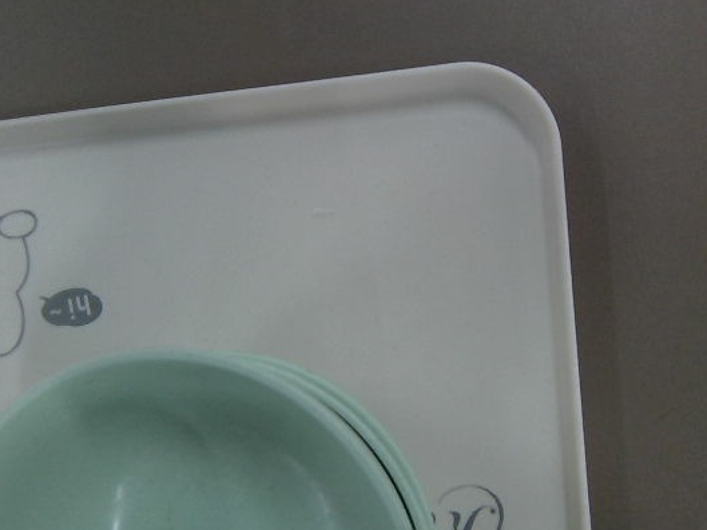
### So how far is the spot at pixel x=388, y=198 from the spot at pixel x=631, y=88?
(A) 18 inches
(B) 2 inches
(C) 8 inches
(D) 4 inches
(D)

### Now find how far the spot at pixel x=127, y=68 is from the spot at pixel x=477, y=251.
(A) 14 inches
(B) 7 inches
(B)

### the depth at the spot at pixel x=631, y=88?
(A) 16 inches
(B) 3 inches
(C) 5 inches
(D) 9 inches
(D)

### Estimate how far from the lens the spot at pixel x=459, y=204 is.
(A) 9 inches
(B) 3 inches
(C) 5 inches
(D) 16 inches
(A)

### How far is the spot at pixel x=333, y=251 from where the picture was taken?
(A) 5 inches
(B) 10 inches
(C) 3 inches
(B)

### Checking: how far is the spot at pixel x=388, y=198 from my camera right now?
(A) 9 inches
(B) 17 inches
(A)

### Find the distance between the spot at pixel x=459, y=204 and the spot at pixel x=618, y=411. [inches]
4 inches.

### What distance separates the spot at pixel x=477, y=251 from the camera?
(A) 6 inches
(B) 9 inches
(B)

